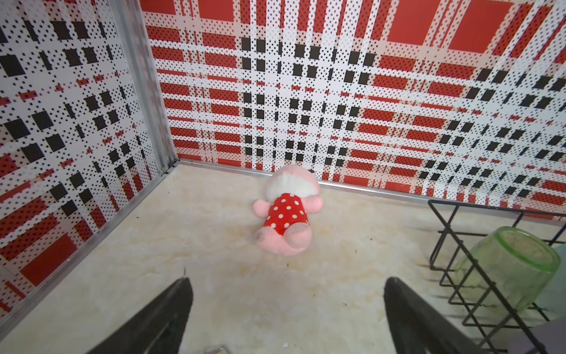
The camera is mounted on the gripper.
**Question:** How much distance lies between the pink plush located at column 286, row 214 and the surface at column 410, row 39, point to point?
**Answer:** ~381 millimetres

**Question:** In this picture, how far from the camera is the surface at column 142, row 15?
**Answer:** ~402 millimetres

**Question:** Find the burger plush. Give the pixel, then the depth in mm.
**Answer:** No burger plush in view, so I can't say.

